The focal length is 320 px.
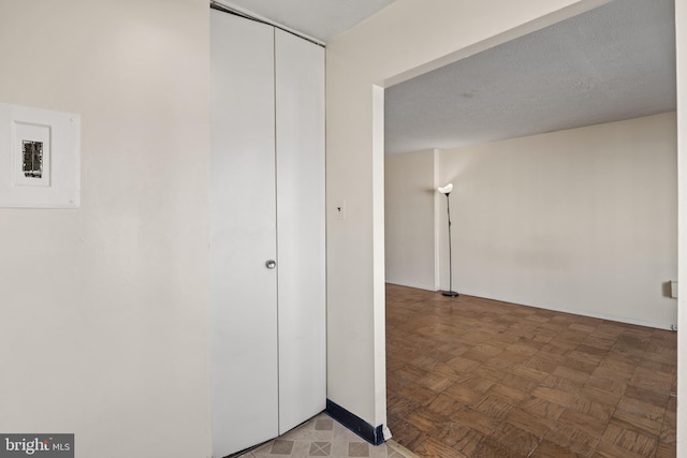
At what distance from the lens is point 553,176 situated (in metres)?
4.18

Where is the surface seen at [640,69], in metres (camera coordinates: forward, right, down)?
(2.37, 2.20, -1.19)

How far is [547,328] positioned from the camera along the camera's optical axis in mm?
3562

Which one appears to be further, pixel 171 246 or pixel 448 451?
pixel 448 451

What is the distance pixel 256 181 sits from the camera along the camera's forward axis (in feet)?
5.71

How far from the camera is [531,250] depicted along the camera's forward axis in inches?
173

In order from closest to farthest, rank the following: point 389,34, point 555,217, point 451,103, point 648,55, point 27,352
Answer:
point 27,352
point 389,34
point 648,55
point 451,103
point 555,217

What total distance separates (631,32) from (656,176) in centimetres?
241

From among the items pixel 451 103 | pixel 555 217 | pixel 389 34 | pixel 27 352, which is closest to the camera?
pixel 27 352

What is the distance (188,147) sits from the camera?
140 cm

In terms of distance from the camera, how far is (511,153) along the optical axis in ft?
15.0

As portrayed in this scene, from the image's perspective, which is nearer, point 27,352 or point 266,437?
point 27,352

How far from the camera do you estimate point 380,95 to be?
181 cm

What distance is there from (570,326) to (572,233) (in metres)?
1.17

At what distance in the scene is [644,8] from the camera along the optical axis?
1.68 meters

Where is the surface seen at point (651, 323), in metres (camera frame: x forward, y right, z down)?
(3.58, 3.45, 1.06)

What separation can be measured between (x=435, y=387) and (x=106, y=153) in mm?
2444

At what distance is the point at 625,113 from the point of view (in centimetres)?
341

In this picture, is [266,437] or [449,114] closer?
[266,437]

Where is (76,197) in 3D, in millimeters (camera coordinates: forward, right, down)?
(1157, -966, -113)

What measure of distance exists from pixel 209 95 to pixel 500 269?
14.9ft

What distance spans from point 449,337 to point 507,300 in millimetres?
1849

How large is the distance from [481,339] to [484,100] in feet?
7.79
